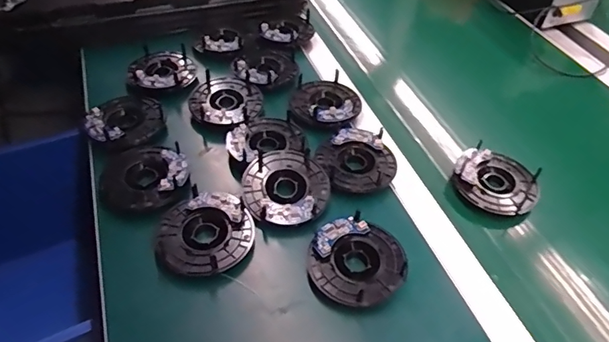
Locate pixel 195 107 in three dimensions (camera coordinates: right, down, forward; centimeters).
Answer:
(-15.6, -9.1, 65.7)

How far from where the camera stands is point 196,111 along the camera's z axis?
2.135 ft

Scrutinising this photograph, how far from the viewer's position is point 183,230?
0.51 m

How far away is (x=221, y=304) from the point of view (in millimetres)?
487

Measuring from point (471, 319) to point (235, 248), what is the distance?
0.26m

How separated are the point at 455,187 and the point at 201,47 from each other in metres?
0.46

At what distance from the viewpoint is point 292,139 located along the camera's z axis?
2.013 ft

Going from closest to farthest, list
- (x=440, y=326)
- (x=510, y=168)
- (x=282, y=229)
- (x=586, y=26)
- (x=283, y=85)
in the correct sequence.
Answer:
(x=440, y=326)
(x=282, y=229)
(x=510, y=168)
(x=283, y=85)
(x=586, y=26)

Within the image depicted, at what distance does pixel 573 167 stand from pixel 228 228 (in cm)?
94.6

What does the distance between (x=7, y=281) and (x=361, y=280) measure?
800mm

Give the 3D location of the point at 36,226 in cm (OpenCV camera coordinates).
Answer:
(-53.6, 11.2, 92.4)

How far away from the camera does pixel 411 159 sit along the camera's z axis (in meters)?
0.93

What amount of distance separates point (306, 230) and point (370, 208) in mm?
82

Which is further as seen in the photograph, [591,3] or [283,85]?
[591,3]

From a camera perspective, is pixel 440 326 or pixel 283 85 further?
pixel 283 85

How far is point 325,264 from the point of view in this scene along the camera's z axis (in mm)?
484

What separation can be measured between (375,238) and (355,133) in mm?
164

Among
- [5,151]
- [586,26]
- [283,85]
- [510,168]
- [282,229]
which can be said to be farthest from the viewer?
[586,26]

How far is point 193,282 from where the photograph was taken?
0.49m

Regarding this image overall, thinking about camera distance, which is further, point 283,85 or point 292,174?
point 283,85

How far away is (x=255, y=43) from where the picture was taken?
766 mm

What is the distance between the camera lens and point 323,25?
804 mm

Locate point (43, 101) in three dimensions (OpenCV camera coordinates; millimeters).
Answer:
(-891, -239, 1581)
